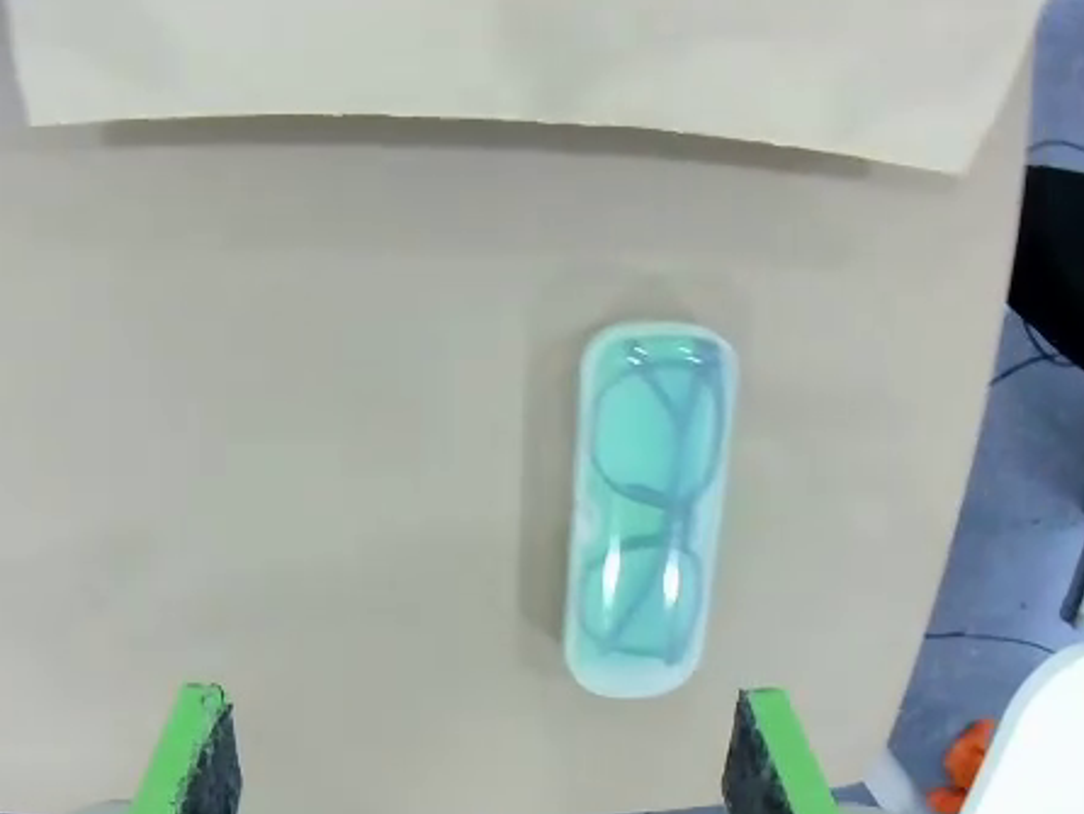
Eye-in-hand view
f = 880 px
3.5cm wide hole, the mint green case pass or not
Yes or no?
no
